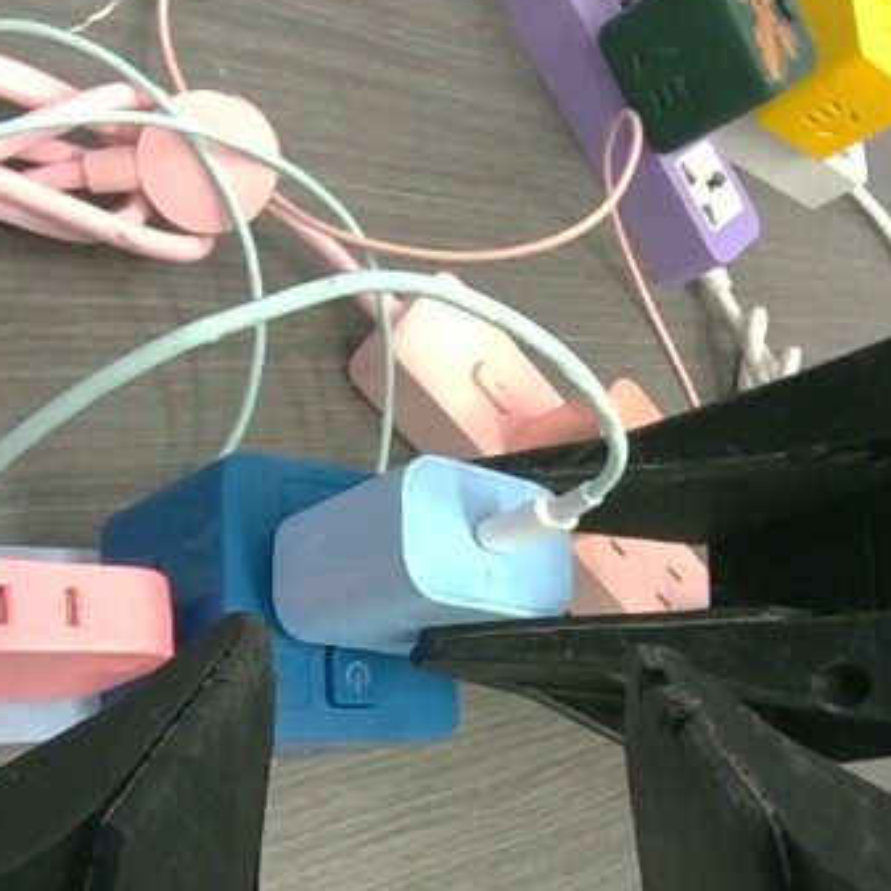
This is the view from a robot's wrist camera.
<question>If the plug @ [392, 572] rolls and bumps the pink adapter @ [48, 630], does the pink adapter get pushed right or left as the camera sees it?</question>
<answer>left</answer>
<question>If every pixel's y is replaced by the image height minus y, which side of the plug does the pink adapter land on, right or left?</question>
<answer>left</answer>
